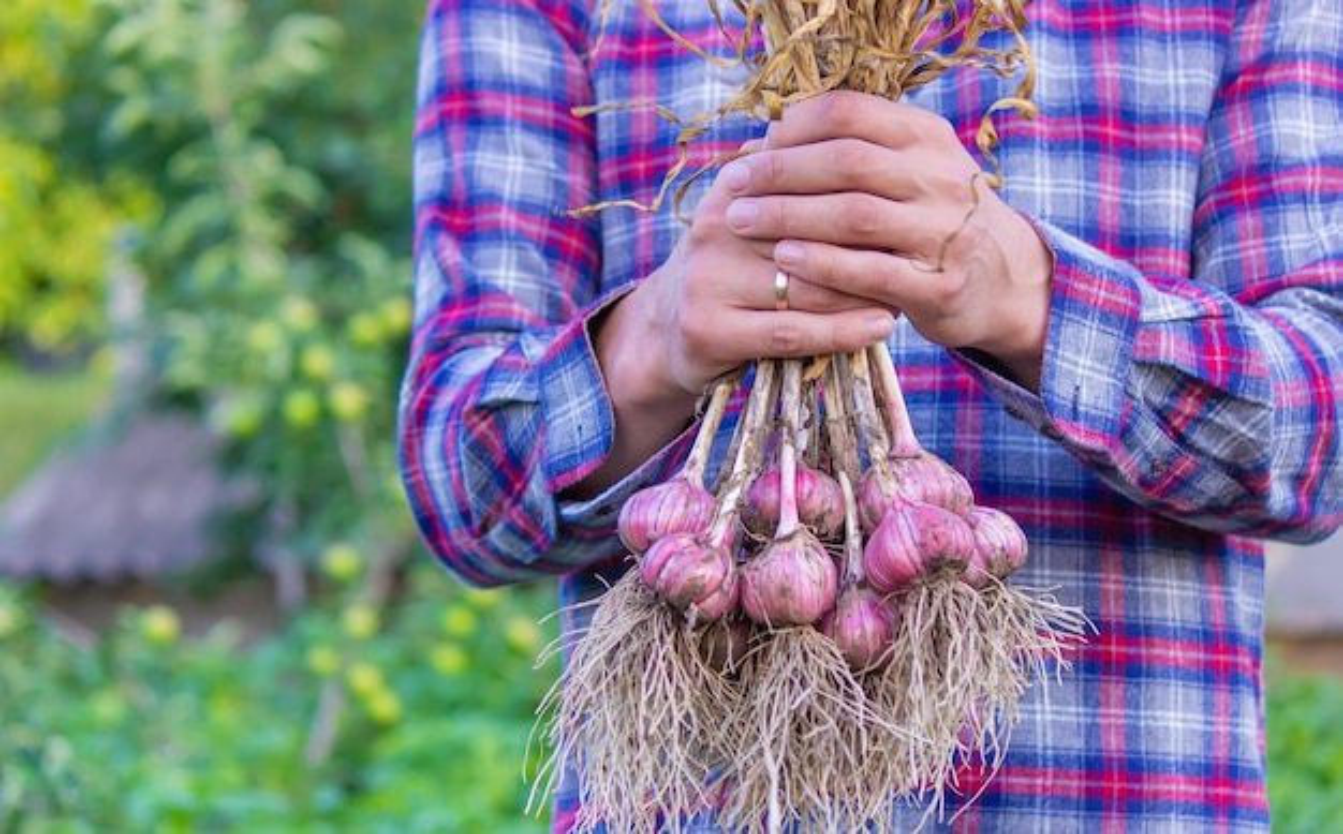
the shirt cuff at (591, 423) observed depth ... 115.3 centimeters.
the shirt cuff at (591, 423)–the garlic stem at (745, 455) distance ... 10.1 centimeters.
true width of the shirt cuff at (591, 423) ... 6.9 centimeters.
